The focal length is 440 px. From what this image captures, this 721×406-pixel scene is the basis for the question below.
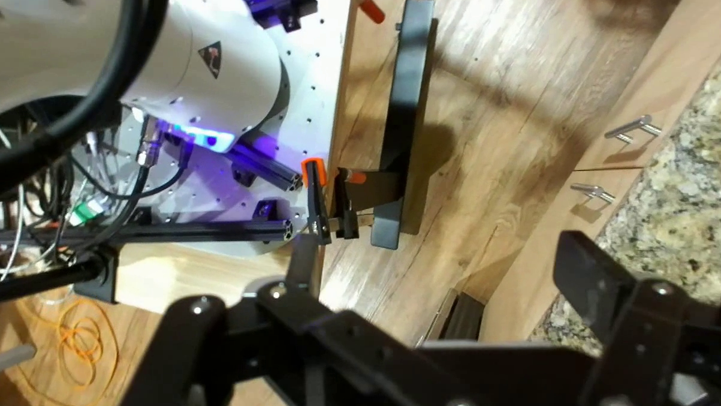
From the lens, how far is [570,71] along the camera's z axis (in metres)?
1.153

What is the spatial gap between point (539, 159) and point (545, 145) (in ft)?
0.133

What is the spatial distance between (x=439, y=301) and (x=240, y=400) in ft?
2.618

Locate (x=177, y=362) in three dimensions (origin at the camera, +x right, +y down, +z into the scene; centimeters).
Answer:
(-3.7, 3.2, 8.8)

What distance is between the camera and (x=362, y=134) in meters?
1.315

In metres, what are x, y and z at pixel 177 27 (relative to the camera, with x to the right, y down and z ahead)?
(-0.152, -0.146, 0.366)

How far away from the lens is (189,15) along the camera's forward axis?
38.9 cm

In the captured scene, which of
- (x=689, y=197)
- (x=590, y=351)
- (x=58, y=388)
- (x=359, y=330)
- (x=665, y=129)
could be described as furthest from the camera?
(x=58, y=388)

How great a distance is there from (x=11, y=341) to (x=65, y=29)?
2.066 metres

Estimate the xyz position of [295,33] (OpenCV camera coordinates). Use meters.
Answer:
(-0.080, -0.207, 0.538)

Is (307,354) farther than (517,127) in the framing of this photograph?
No

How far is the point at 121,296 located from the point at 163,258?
0.338 feet

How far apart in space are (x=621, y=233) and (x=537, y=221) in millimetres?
883

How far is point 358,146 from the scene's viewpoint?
4.335ft

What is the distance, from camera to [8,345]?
5.873ft

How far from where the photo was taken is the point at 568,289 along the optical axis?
15.3 cm

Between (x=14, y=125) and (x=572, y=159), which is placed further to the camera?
(x=572, y=159)

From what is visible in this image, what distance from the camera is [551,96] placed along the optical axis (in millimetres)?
1171

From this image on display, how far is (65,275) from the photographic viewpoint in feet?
1.994

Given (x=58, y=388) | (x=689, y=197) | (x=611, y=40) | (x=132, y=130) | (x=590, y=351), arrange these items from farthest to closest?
(x=58, y=388), (x=611, y=40), (x=132, y=130), (x=590, y=351), (x=689, y=197)

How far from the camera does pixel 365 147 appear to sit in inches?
51.76

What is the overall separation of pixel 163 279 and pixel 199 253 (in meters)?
0.079

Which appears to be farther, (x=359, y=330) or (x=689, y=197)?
(x=689, y=197)
